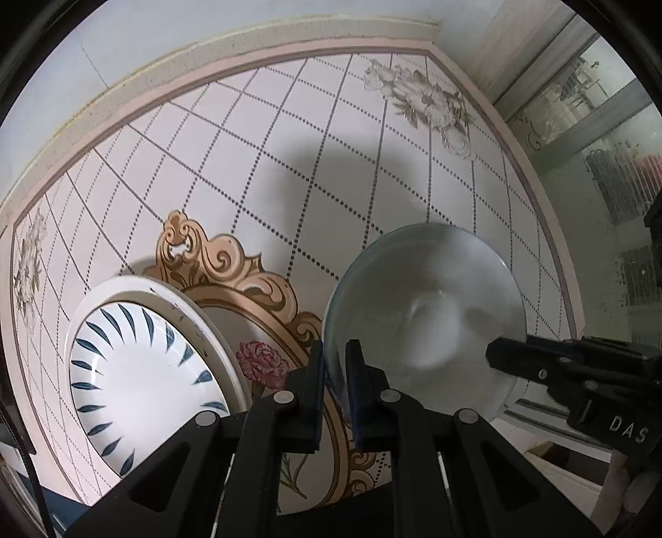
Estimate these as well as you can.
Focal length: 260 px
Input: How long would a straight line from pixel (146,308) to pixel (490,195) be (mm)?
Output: approximately 344 mm
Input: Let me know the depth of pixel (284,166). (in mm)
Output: approximately 213 mm
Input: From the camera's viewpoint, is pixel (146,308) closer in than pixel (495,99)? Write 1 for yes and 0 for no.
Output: 1
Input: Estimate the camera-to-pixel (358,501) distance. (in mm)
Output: approximately 178 mm
